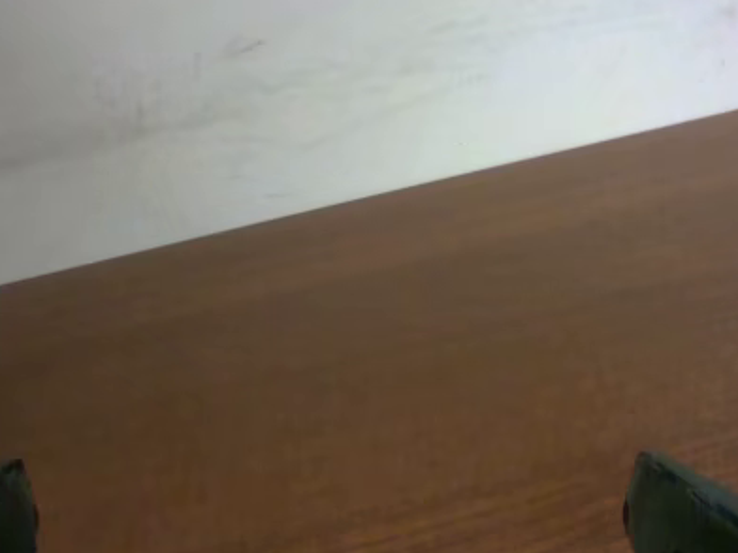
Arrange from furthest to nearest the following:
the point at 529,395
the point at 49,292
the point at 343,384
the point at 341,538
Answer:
the point at 49,292, the point at 343,384, the point at 529,395, the point at 341,538

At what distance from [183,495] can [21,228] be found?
1.355 feet

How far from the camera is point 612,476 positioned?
0.294m

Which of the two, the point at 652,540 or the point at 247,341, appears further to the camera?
the point at 247,341

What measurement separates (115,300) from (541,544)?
1.405 ft

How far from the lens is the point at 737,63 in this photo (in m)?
0.609

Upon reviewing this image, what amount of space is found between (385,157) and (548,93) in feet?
0.558

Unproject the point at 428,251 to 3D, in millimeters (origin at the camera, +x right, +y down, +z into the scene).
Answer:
(48, -21, 513)

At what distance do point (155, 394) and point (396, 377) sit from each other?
17.0 cm

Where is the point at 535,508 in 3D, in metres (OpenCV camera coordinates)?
(0.077, 0.108, 0.287)

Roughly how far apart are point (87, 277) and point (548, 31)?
0.508 metres

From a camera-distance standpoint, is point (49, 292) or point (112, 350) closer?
point (112, 350)

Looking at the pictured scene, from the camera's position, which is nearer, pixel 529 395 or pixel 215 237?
pixel 529 395

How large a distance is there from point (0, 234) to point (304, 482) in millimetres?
474

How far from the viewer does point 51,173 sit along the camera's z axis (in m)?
0.585

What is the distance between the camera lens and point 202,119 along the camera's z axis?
1.891 ft

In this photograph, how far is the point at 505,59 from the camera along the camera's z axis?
0.582 meters

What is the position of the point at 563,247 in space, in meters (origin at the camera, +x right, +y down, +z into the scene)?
(0.149, -0.022, 0.478)

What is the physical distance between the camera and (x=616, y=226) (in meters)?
0.490

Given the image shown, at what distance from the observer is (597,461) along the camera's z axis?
30.3cm

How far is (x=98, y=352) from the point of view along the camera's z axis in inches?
18.89

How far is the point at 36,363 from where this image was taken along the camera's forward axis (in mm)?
481

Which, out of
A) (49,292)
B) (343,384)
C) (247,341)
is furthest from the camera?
(49,292)
